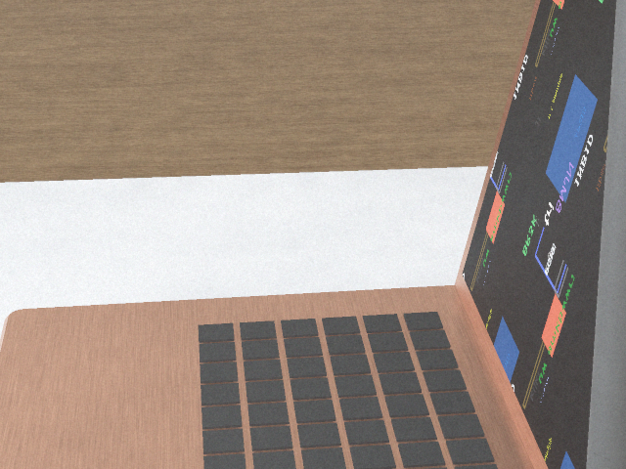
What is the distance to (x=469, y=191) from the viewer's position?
2.803ft

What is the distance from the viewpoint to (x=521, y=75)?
2.157ft

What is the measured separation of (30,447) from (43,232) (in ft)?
0.824

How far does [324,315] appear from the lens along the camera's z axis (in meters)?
0.681

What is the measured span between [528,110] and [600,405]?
36.3cm

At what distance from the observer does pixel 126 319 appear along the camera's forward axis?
68.0cm

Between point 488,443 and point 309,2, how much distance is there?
337.3 centimetres

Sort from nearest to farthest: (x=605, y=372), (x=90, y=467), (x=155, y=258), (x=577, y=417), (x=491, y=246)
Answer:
(x=605, y=372) < (x=577, y=417) < (x=90, y=467) < (x=491, y=246) < (x=155, y=258)

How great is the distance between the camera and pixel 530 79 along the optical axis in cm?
64.3

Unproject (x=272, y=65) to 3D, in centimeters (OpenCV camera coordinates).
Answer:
(-9.3, -38.5, 333.9)

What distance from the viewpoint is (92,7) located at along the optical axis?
386.7 cm

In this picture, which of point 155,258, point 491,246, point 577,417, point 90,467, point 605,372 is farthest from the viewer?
point 155,258

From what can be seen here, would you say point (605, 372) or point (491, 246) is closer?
point (605, 372)

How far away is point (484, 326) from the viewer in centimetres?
65.0

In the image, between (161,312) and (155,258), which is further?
(155,258)

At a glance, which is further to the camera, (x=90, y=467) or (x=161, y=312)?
(x=161, y=312)

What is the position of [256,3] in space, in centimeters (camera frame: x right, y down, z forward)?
(-14.9, -61.3, 387.4)

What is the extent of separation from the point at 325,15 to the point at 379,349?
10.377 feet

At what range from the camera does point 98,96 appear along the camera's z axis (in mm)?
3152

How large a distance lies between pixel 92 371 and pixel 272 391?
0.081m

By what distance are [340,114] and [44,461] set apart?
2468mm

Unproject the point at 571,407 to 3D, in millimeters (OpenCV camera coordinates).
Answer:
(93, 63, 527)

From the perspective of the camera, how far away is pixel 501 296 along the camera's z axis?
0.632 metres
